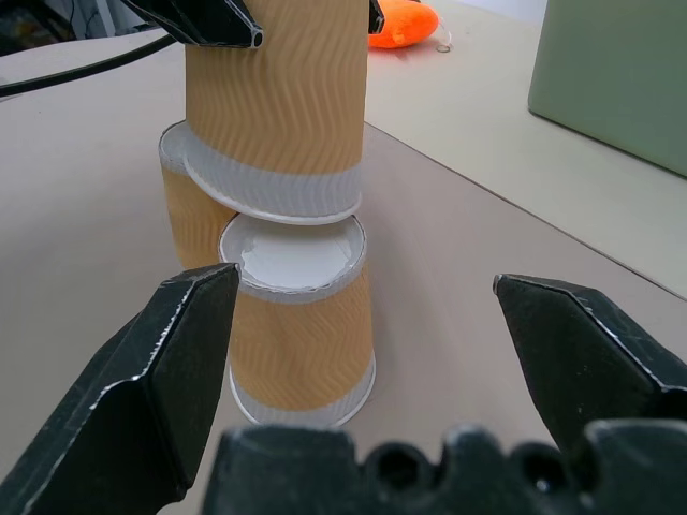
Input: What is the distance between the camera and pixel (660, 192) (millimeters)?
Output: Depth: 320 mm.
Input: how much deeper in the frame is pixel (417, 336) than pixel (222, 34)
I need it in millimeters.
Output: That's about 105 mm.
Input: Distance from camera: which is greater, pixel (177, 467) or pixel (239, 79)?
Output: Pixel (239, 79) is farther.
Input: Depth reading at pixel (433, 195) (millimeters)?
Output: About 316 mm from the camera.
